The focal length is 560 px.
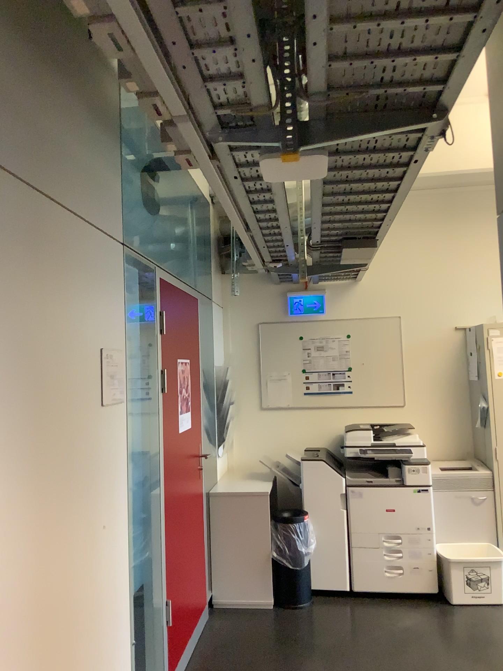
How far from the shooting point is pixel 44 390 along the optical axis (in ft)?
5.28

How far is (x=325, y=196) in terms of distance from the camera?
2432mm

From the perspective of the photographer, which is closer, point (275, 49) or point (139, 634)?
point (275, 49)

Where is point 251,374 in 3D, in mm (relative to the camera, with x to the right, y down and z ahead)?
(9, 400, 4781)

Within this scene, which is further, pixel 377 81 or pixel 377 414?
pixel 377 414

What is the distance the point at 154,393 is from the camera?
9.39ft

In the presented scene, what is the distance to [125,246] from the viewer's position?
256 cm

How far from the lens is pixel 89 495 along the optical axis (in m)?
1.90

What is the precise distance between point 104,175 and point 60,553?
1.40 metres

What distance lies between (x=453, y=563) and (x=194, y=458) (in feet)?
6.28

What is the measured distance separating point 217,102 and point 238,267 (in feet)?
10.7

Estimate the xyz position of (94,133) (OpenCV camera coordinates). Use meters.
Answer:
(-0.60, -0.75, 2.14)

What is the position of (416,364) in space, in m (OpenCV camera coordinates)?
(1.38, 0.30, 4.64)

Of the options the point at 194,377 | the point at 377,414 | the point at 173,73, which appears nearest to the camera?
the point at 173,73

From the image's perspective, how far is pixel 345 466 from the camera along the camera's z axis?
13.5 feet

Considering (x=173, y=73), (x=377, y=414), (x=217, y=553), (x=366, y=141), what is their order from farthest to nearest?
(x=377, y=414)
(x=217, y=553)
(x=366, y=141)
(x=173, y=73)

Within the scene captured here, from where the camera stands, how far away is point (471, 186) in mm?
4613

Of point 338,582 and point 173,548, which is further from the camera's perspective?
point 338,582

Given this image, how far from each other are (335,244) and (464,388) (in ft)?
6.31

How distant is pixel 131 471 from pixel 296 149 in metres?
1.68

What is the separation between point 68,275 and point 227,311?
3044 millimetres

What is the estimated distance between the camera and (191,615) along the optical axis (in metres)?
3.14

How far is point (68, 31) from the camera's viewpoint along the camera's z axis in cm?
189
